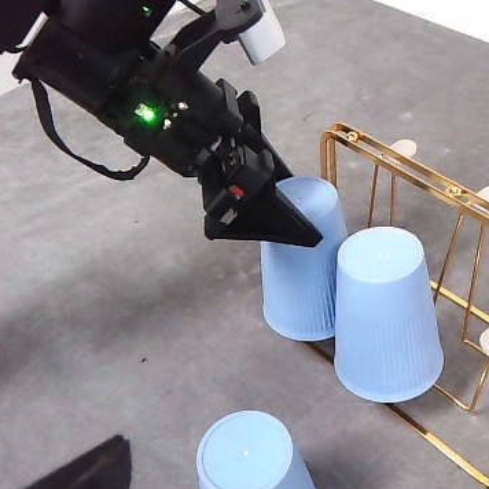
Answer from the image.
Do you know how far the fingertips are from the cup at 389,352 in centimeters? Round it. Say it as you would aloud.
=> thirty centimetres
